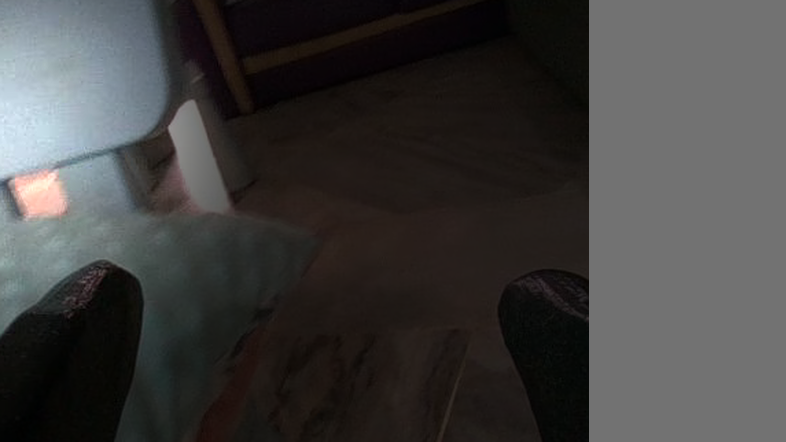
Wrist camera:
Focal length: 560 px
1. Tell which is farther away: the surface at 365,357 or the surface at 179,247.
surface at 365,357
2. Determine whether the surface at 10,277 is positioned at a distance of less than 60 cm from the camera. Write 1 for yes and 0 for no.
1
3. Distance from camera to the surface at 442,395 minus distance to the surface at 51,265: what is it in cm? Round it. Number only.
45
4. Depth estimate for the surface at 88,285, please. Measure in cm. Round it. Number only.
9
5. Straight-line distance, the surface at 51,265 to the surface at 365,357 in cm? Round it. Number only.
61
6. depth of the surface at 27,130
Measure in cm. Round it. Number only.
35
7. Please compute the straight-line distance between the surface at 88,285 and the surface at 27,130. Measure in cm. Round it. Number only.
30
